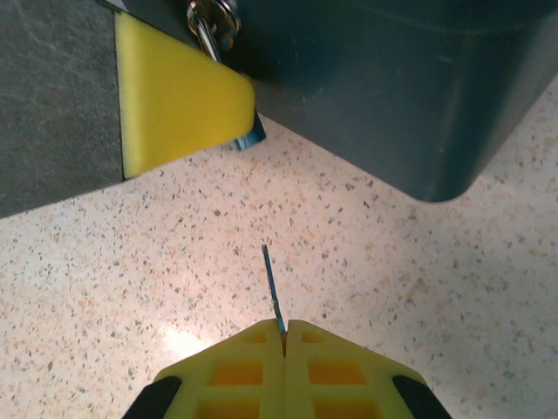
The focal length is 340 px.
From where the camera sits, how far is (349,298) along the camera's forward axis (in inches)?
6.03

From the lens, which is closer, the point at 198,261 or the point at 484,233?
the point at 484,233

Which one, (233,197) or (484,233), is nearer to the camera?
(484,233)

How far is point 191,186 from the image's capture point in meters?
0.19

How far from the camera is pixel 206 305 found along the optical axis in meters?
0.17

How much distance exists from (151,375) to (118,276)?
5.9cm

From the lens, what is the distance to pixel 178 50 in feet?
0.25

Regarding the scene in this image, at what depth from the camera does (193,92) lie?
0.08 m

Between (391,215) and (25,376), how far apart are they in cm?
23.1

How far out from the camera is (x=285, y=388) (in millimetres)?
61

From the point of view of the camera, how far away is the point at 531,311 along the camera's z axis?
0.428 feet

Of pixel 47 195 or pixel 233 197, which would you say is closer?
pixel 47 195

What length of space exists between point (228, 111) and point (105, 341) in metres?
0.16

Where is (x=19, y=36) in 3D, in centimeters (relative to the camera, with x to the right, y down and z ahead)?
(-4.9, -3.3, 6.4)

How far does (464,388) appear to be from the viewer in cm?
13.3

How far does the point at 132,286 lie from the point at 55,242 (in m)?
0.07

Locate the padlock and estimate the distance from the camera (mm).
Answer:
(249, 139), 104 mm

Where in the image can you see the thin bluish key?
[271, 286]

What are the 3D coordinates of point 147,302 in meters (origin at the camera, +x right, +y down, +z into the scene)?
(-0.073, 0.049, 0.187)
